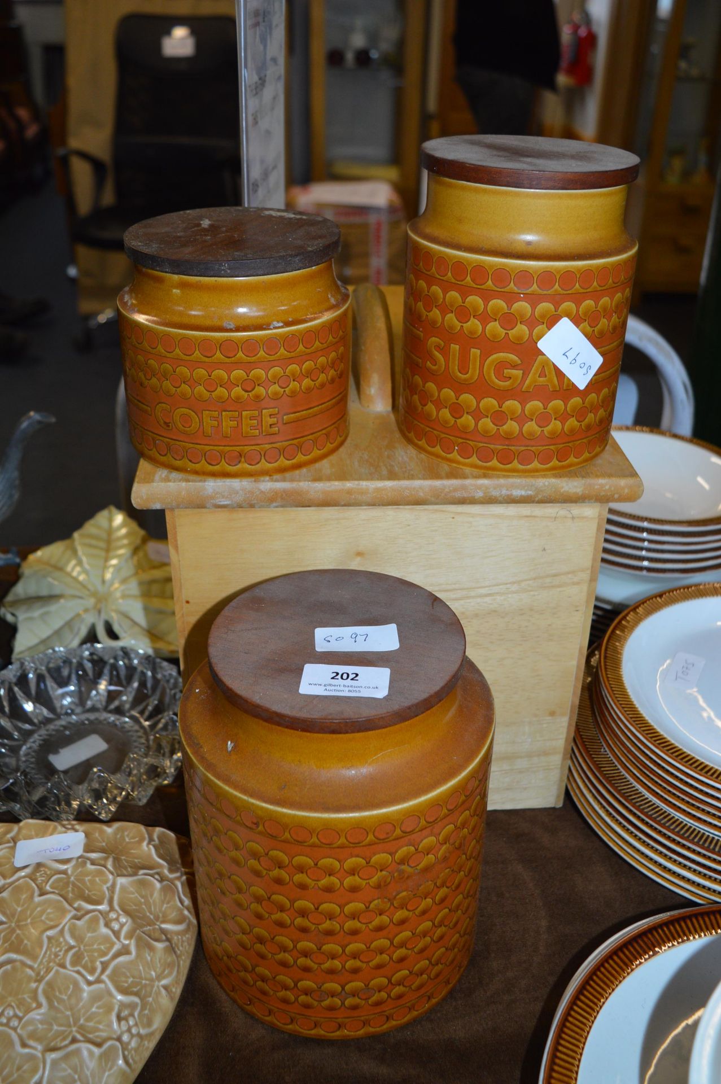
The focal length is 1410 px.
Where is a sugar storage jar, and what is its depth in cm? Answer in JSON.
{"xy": [513, 295], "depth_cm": 68.6}
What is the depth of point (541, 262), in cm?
67.6
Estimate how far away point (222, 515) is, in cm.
74.4
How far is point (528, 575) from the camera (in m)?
0.774
